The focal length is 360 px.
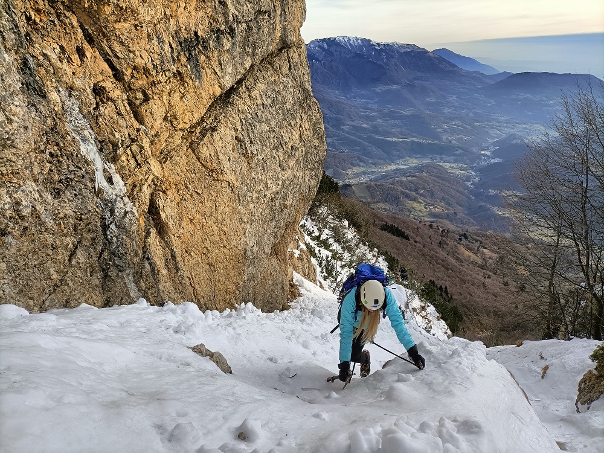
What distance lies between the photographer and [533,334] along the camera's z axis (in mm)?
19922

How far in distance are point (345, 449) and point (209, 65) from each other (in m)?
6.83

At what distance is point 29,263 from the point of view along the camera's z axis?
4.66 meters

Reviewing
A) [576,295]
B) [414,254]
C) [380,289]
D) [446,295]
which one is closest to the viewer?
[380,289]

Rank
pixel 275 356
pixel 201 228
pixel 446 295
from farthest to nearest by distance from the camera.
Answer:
pixel 446 295, pixel 201 228, pixel 275 356

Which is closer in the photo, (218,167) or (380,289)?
(380,289)

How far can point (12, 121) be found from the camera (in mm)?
4336

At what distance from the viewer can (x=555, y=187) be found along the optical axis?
13133mm

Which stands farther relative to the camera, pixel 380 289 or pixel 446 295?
pixel 446 295

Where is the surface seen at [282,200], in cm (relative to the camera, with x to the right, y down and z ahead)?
(-53, -71, 981)

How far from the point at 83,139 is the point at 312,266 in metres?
11.0

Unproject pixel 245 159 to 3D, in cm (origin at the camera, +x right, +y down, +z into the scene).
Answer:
(-128, -153, 817)

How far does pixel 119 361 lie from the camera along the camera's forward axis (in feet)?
12.3

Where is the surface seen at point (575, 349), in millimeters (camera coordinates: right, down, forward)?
(6387, 2866, 8414)

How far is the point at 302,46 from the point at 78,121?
7270mm

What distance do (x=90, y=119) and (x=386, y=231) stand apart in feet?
142

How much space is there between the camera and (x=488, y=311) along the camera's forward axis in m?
34.2

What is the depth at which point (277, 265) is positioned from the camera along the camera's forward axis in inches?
425

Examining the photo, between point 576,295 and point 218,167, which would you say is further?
point 576,295

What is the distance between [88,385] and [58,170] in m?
3.27

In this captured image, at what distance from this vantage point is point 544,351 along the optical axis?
9156mm

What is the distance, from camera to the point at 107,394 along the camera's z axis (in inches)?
115

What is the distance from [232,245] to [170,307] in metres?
2.42
